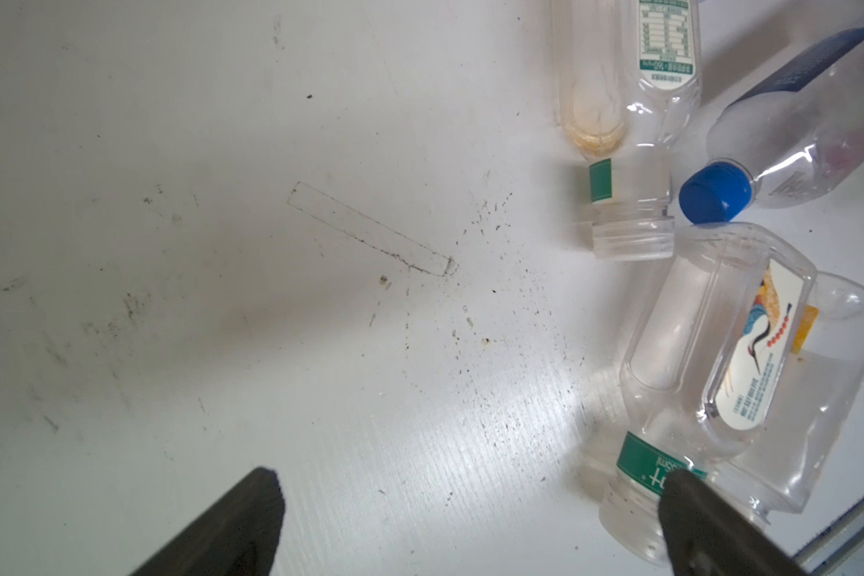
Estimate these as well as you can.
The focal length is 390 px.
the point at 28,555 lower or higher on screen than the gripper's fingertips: lower
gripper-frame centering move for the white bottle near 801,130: 167 millimeters right, then 57 millimeters up
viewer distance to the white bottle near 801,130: 198 millimeters
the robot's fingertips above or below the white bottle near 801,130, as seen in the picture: below
